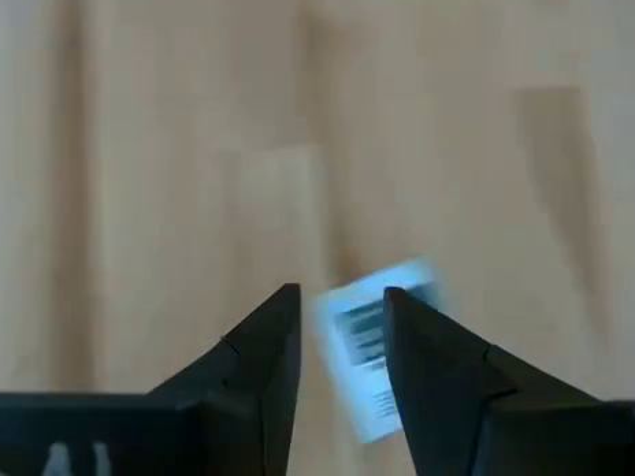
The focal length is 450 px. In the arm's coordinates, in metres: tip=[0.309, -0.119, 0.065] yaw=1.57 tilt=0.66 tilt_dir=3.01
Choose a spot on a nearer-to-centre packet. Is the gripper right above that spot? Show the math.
Nearer-to-centre packet: pixel (368, 346)
Spot straight below the gripper: (322, 332)
Offset right in the picture ≈ 0.018 m
Offset up in the picture ≈ -0.005 m
Picture right, in the arm's axes = (cos(yaw), sin(yaw)) = (cos(1.57), sin(1.57)) = (0.001, 1.000)
Picture up, in the arm's axes = (-sin(yaw), cos(yaw)) = (-1.000, 0.001)
Move = offset right × picture right + offset up × picture up = 0.018 × (0.001, 1.000) + (-0.005) × (-1.000, 0.001) = (0.005, 0.018) m
New position = tip + move = (0.309, -0.119) + (0.005, 0.018) = (0.314, -0.101) m
Distance to move = √(0.005² + 0.018²) = 0.019 m
Lined up (within 0.02 m)? 0.019 < 0.02, so yes
